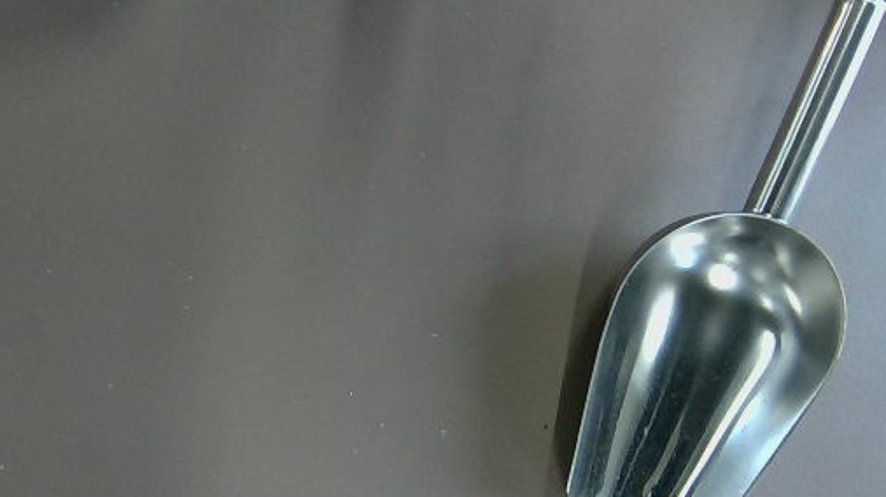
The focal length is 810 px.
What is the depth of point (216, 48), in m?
0.337
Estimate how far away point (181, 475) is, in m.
0.336
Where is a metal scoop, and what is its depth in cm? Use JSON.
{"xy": [725, 322], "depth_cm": 33.9}
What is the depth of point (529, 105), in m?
0.354
